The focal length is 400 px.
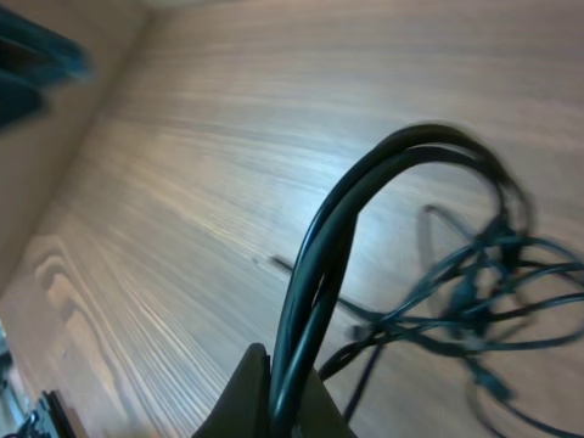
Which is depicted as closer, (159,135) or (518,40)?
(518,40)

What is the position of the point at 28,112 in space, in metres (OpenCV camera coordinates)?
(-0.125, -0.051, 0.181)

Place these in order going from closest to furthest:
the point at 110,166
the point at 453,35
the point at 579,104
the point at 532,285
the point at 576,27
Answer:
the point at 532,285, the point at 579,104, the point at 576,27, the point at 453,35, the point at 110,166

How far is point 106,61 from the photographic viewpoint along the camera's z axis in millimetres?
888

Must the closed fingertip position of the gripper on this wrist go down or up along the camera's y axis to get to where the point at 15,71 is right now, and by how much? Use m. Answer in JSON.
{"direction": "up", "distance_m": 0.120}

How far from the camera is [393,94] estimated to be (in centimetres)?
43.3

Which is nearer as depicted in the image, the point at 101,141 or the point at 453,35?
the point at 453,35

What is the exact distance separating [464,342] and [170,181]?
1.573ft

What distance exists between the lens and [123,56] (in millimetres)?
908

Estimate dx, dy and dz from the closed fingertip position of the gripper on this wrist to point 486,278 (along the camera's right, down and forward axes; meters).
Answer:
(0.157, 0.012, 0.223)

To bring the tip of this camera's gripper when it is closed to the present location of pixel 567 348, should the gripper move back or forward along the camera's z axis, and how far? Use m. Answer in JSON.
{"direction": "forward", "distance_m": 0.181}

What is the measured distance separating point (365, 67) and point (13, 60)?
364mm

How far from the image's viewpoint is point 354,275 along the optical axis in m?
0.386

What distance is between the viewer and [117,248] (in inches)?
25.72

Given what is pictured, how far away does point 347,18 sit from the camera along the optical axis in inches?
20.35

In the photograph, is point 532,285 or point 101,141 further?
point 101,141

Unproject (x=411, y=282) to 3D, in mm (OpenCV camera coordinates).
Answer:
(106, 57, 353)

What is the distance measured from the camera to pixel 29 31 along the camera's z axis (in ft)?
0.686

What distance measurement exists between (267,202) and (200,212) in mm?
123

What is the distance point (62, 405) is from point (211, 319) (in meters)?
0.329

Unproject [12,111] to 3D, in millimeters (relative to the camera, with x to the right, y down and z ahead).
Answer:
(-132, -51, 179)

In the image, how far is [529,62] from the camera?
0.358m

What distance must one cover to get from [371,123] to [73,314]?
0.582 m

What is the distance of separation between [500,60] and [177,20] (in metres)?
0.686

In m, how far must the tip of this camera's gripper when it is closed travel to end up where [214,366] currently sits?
0.387

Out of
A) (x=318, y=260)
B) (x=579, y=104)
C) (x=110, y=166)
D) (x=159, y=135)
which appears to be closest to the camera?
(x=318, y=260)

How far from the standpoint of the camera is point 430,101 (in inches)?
15.88
